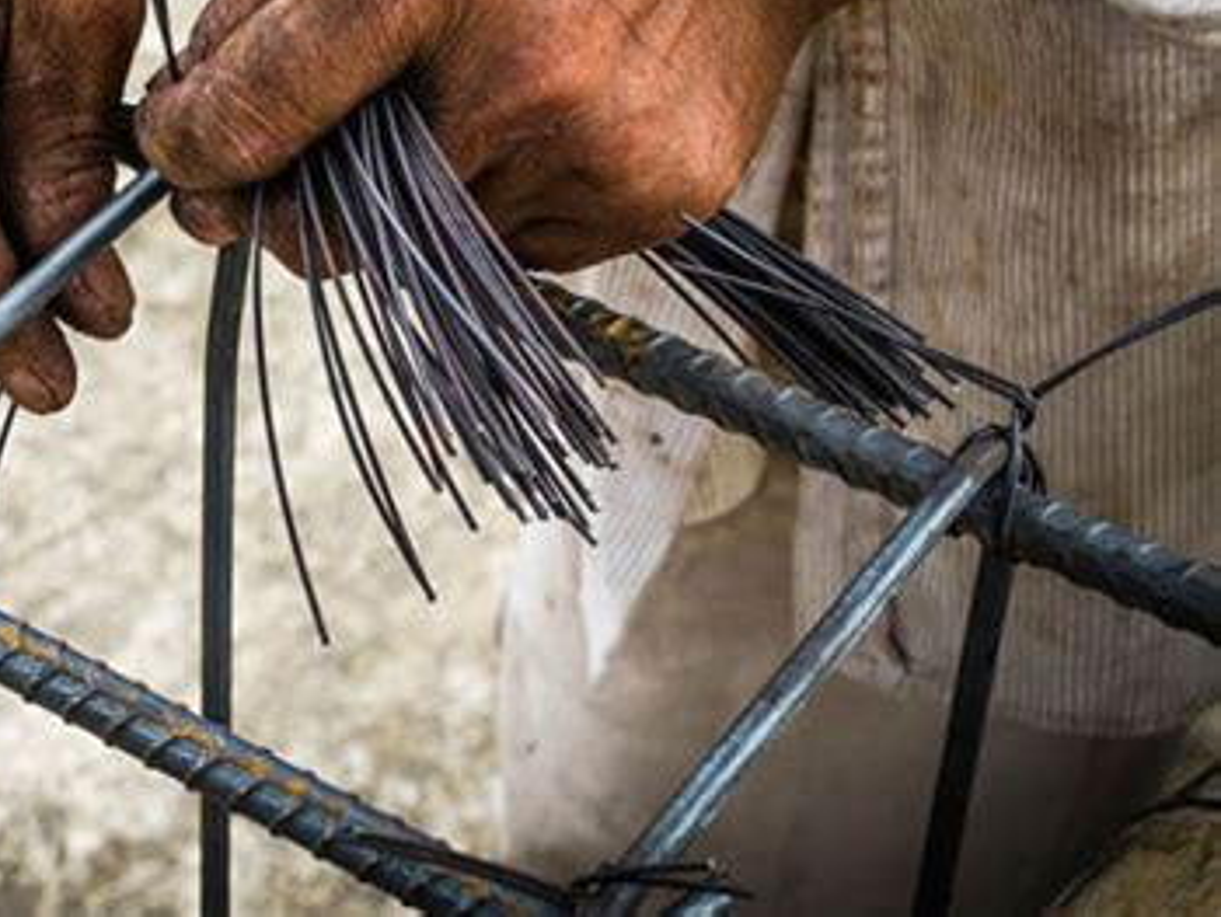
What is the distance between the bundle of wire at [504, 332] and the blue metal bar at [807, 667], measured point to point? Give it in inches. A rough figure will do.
about 4 inches
